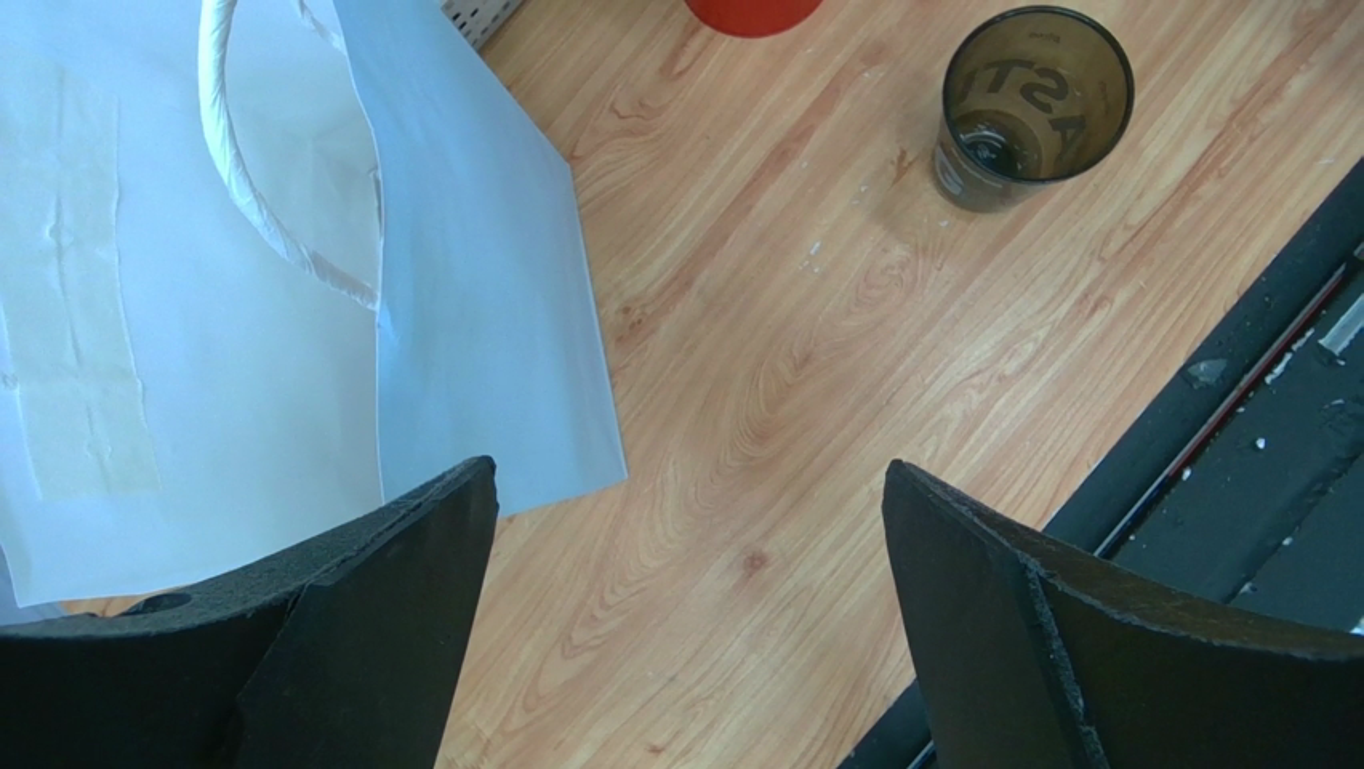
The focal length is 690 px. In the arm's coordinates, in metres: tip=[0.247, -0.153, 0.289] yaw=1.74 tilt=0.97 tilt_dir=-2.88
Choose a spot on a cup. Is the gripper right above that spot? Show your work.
Cup: pixel (1039, 88)
Going straight down, the gripper lands at: (755, 459)
Error right in the image: about 0.160 m
Error up in the image: about 0.207 m
Image right, in the arm's axes = (cos(yaw), sin(yaw)) = (cos(1.74), sin(1.74)) = (-0.168, 0.986)
Image up, in the arm's axes = (-sin(yaw), cos(yaw)) = (-0.986, -0.168)
Move = error right * image right + error up * image up = 0.160 * (-0.168, 0.986) + 0.207 * (-0.986, -0.168) = (-0.231, 0.123) m
Goal = tip + move = (0.247, -0.153) + (-0.231, 0.123) = (0.016, -0.030) m
Length of the move = sqrt((-0.231)^2 + 0.123^2) = 0.262 m
Lined up (within 0.02 m)? 0.262 >= 0.02, so no
